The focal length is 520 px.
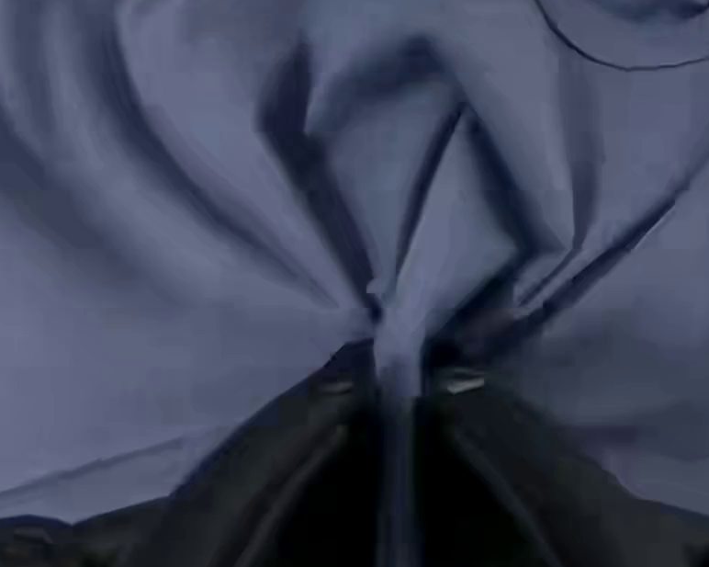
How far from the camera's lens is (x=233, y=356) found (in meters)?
0.116

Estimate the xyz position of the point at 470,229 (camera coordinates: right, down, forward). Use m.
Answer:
(0.024, -0.011, 0.105)

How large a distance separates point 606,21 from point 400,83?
69 millimetres

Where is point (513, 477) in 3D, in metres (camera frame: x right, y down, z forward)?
(0.022, 0.029, 0.072)

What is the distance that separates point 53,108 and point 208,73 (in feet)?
0.156

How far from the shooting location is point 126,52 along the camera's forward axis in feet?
0.402

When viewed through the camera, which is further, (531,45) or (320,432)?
(531,45)

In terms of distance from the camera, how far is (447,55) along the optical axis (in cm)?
10.5

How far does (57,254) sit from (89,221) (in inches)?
0.46

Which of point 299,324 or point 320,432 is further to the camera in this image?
point 299,324

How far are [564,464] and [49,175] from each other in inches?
5.12

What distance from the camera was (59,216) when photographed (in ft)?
0.389

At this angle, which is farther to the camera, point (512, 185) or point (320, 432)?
point (512, 185)

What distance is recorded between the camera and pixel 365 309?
0.362 ft

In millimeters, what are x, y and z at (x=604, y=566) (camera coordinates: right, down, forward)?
(28, 36, 53)

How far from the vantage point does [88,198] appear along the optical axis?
0.120 metres

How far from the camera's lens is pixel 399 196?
0.110 m

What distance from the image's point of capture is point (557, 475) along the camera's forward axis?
71 mm

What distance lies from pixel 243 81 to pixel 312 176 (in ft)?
0.091

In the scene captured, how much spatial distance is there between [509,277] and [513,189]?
0.019 meters

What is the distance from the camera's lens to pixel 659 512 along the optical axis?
0.062 m
